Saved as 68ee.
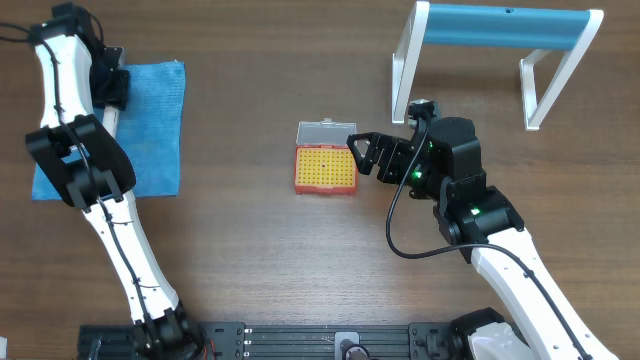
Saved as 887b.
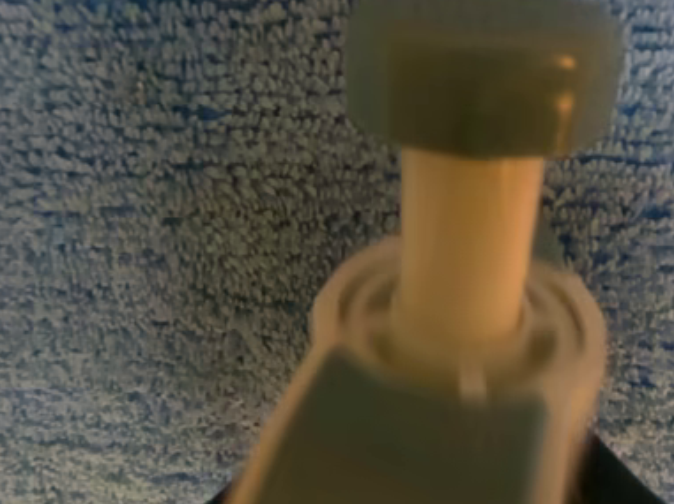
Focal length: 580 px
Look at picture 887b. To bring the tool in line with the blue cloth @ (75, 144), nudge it left.
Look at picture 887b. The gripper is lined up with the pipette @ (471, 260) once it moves 0.7 cm to the right and 3.2 cm up.
